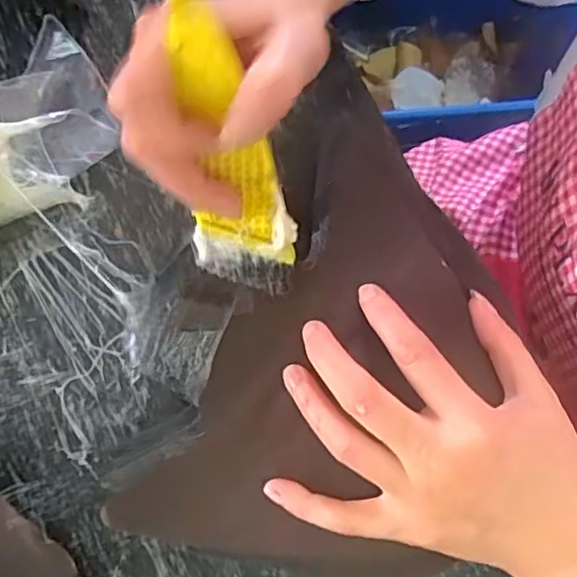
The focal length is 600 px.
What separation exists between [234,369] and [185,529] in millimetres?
76

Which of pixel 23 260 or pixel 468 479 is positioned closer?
pixel 468 479

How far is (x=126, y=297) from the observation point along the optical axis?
0.944 feet

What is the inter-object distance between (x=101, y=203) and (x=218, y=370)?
14.3 centimetres

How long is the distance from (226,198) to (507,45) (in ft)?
2.697

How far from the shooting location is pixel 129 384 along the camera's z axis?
34.2 cm

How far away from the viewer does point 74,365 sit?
0.346m

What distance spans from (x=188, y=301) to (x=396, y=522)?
13.7 centimetres

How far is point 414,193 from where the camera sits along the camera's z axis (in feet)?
0.971

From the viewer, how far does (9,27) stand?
0.390m

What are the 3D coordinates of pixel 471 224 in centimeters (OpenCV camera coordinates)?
(15.4, -5.4, 49.9)

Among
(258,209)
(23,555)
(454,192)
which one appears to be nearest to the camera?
(258,209)

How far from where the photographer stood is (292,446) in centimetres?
28.3

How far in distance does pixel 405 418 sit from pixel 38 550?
20.1 centimetres

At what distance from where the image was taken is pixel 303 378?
27.5 cm

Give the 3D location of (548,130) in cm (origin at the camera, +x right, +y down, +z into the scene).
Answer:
(15.1, -9.2, 34.5)

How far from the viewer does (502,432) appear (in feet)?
0.794

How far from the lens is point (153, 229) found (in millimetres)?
357

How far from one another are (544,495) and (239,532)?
134 millimetres

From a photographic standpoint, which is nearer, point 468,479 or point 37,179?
point 468,479

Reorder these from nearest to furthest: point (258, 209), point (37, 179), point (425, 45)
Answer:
point (258, 209) → point (37, 179) → point (425, 45)

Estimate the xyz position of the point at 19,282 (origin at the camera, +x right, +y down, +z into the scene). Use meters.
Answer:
(-0.157, -0.003, 0.356)

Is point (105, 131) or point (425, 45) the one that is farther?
point (425, 45)
